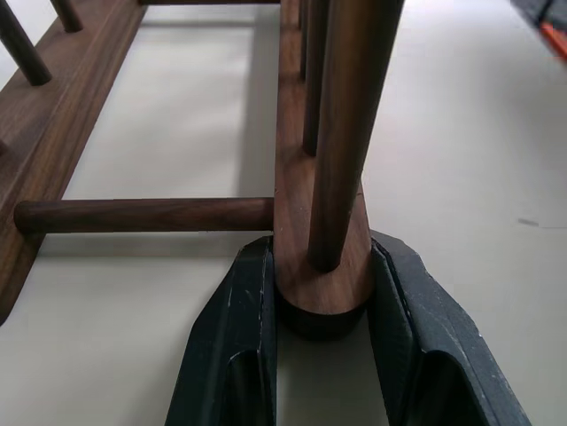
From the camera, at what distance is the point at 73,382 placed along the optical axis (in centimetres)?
8.5

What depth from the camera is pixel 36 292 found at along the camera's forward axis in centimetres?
10.1

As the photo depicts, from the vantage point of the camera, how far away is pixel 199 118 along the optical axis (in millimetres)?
148

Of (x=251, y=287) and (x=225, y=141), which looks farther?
(x=225, y=141)

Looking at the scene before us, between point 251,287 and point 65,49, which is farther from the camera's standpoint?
point 65,49

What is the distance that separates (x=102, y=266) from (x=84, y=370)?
0.100 ft

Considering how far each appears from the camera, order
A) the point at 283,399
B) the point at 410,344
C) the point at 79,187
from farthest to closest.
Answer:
the point at 79,187, the point at 283,399, the point at 410,344

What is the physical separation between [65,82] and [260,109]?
77mm

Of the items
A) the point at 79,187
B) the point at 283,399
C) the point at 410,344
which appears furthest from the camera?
the point at 79,187

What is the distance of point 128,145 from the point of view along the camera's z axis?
0.139 m

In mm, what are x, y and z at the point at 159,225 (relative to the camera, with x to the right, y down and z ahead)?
(-34, 3, 96)

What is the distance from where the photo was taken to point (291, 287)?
0.258 feet

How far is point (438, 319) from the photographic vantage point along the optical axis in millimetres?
63

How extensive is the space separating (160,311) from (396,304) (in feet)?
0.208

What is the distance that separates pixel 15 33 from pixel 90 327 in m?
0.106

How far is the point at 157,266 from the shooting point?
0.343ft

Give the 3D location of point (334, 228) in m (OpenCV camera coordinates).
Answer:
(0.010, 0.003, 0.070)

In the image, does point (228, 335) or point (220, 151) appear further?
point (220, 151)

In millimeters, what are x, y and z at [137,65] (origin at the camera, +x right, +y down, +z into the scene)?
(-74, -76, 176)

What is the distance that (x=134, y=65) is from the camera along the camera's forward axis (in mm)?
176

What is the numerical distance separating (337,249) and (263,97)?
0.103 metres

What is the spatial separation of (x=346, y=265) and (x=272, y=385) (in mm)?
31

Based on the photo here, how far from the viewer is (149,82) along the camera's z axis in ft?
0.547
